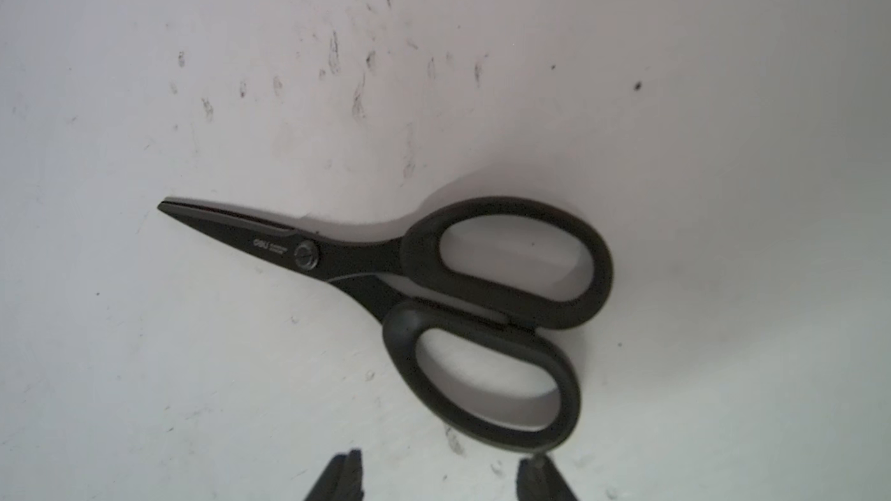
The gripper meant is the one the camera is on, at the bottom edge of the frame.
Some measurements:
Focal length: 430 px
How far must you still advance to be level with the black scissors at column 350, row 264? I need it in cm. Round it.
about 7 centimeters

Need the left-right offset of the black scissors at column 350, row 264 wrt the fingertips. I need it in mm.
29 millimeters left

